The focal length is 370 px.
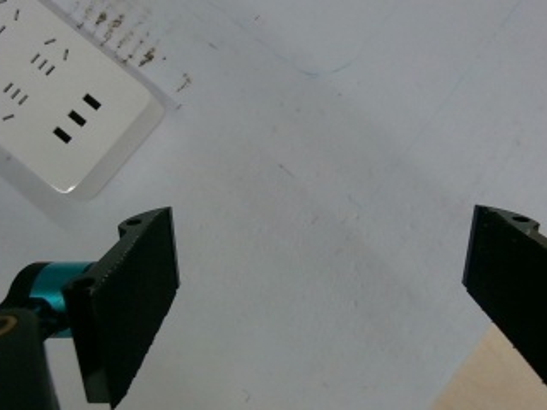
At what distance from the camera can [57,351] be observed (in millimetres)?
255

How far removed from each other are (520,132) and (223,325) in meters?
0.258

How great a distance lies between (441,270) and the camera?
0.856 ft

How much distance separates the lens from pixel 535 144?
26.9 centimetres

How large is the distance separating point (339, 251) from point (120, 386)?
0.204 metres

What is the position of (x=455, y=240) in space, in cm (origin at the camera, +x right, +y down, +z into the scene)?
(13.1, 2.5, 26.3)

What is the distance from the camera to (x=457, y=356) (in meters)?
0.256

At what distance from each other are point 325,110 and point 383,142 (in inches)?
1.91

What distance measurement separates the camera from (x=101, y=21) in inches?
10.85

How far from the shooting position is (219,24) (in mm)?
276

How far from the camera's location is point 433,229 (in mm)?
263

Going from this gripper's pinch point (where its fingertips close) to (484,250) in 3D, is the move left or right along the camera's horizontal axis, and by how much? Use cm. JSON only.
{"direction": "right", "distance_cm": 4.4}

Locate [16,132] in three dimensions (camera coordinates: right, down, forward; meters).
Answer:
(-0.163, -0.046, 0.238)

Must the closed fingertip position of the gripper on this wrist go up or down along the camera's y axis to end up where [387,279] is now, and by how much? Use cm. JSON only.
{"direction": "down", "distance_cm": 4.6}

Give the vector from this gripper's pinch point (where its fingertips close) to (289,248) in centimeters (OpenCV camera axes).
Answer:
(0.0, 2.4, 15.0)

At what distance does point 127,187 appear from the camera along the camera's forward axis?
10.46 inches

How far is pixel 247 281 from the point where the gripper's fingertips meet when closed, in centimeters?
15.8

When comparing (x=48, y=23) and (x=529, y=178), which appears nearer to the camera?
(x=48, y=23)

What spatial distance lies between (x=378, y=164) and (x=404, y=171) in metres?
0.019

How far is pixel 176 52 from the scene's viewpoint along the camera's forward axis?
274mm

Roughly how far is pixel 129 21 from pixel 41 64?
0.231 ft

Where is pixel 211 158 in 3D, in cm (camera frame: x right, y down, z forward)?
(-4.4, -3.4, 26.8)

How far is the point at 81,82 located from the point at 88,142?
4.0cm
